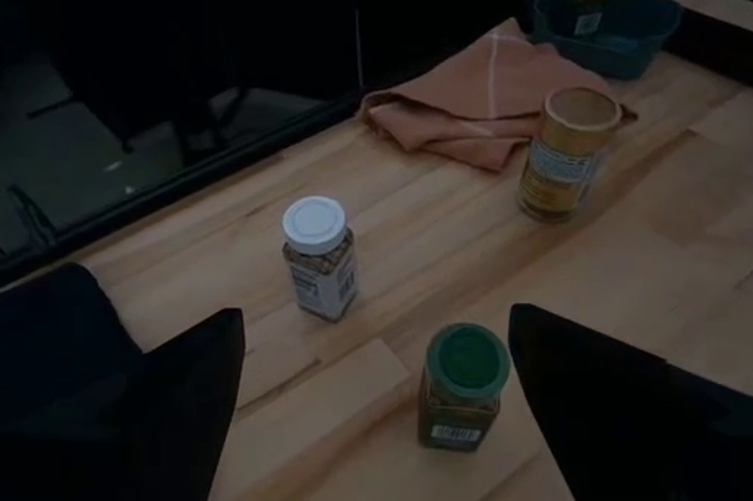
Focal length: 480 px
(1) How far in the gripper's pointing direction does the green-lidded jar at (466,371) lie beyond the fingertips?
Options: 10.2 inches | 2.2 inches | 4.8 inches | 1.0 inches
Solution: 4.8 inches
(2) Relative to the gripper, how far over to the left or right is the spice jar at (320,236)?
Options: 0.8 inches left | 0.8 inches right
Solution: 0.8 inches left
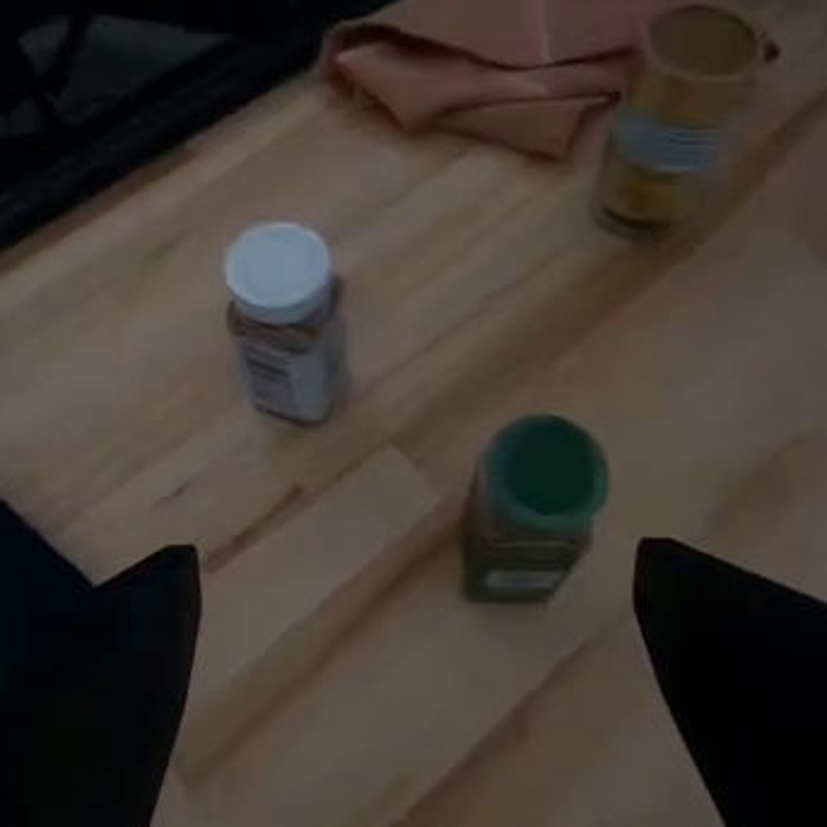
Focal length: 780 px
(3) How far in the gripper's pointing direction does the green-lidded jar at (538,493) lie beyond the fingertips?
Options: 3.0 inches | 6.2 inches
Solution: 6.2 inches
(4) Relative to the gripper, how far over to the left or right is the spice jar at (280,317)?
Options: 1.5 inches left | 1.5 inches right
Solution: 1.5 inches left
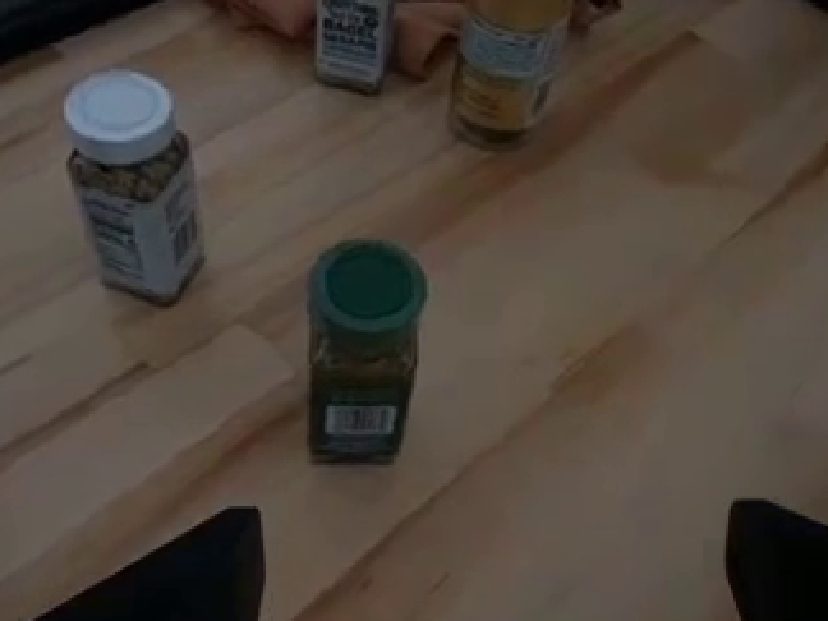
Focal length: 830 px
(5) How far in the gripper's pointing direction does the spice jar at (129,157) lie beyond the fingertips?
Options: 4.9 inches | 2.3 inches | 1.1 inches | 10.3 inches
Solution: 10.3 inches
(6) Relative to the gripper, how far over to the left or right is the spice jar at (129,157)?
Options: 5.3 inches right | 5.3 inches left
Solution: 5.3 inches left
